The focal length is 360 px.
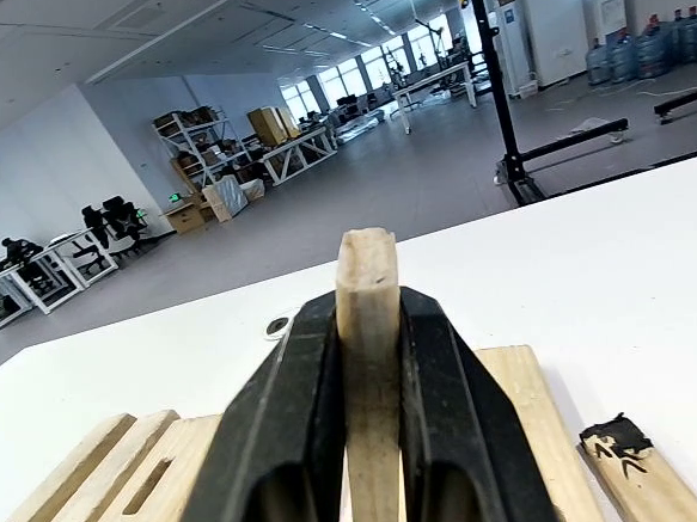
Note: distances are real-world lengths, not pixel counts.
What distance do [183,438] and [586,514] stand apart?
234mm

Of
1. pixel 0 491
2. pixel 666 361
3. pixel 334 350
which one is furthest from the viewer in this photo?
pixel 0 491

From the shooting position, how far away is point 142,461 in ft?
0.85

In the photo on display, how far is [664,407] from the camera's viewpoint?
0.16 meters

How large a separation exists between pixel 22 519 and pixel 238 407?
316 millimetres

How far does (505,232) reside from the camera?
36.8 cm

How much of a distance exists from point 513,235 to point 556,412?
8.76 inches

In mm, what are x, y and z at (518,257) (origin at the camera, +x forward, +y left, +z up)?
(321, -152, 3)

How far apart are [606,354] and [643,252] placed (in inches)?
4.34

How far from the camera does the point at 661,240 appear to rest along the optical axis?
265 millimetres

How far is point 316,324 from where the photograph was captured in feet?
0.24

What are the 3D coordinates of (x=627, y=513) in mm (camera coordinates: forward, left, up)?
(127, -104, -95)

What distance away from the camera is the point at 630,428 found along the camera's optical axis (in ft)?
0.51

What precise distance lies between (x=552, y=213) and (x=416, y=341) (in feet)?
1.18

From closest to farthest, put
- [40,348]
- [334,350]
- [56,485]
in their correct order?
1. [334,350]
2. [56,485]
3. [40,348]

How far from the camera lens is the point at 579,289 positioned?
257 millimetres

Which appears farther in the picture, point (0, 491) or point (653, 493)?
point (0, 491)

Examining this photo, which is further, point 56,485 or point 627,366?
point 56,485

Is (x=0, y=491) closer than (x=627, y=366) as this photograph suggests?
No

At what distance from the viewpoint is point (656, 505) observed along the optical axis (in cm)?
12.4

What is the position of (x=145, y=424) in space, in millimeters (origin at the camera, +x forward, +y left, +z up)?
(285, 160, -129)

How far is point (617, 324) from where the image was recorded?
0.22 meters

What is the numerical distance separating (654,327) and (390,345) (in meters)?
0.22
